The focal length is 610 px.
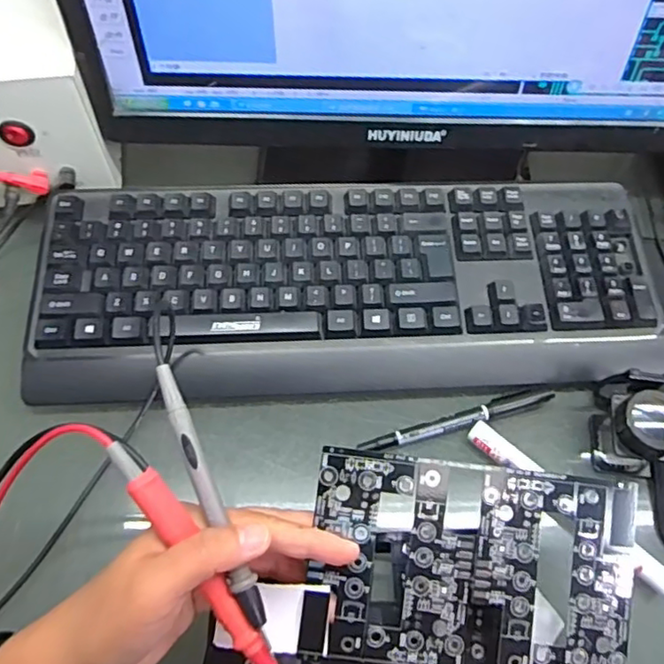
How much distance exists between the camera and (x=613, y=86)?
1.343 ft

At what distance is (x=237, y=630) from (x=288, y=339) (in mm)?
183

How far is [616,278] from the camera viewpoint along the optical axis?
0.430m

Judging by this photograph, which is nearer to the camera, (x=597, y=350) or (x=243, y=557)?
(x=243, y=557)

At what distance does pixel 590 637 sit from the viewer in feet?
0.995

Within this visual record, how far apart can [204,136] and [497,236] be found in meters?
0.236

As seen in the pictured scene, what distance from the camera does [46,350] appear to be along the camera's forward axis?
40.9 centimetres

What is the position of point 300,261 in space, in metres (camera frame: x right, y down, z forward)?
(-0.022, -0.049, 0.427)

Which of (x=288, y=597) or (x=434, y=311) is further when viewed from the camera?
(x=434, y=311)

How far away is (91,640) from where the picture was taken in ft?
0.867

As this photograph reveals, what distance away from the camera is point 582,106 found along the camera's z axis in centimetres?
42.2

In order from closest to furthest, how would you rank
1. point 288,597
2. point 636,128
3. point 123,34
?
point 288,597 < point 123,34 < point 636,128

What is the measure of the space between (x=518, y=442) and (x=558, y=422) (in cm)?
3.7

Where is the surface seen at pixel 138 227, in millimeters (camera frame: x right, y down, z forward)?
(-137, -74, 439)

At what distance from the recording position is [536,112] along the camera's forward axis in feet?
1.399

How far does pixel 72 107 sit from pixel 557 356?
37.1 cm

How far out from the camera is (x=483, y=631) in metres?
0.324

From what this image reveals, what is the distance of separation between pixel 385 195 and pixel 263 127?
11.1cm

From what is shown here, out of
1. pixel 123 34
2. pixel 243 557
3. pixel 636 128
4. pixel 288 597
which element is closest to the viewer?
pixel 243 557

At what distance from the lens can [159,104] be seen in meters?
0.432

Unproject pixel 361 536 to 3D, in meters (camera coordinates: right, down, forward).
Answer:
(0.015, 0.103, 0.306)

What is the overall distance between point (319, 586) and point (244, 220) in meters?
0.254

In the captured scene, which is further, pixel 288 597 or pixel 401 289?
pixel 401 289
